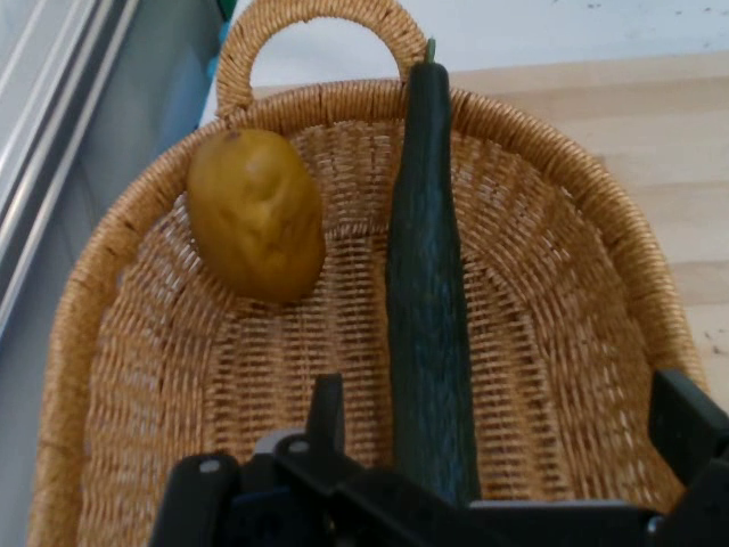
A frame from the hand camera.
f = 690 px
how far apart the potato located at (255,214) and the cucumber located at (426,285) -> It's about 82 mm.
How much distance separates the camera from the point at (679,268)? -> 359 mm.
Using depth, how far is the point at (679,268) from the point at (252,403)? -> approx 229 mm
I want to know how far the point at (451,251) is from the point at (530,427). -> Around 95 mm.
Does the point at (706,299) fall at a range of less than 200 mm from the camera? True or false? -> false
